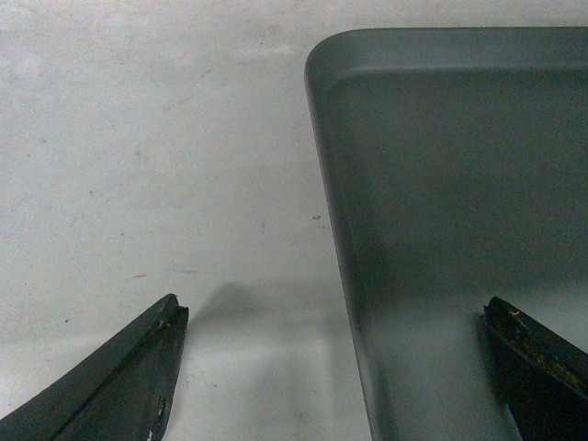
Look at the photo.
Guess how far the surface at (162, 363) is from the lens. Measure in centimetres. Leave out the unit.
8.6

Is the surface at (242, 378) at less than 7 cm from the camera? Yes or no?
No.

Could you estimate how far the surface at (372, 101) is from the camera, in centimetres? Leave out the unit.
15.6

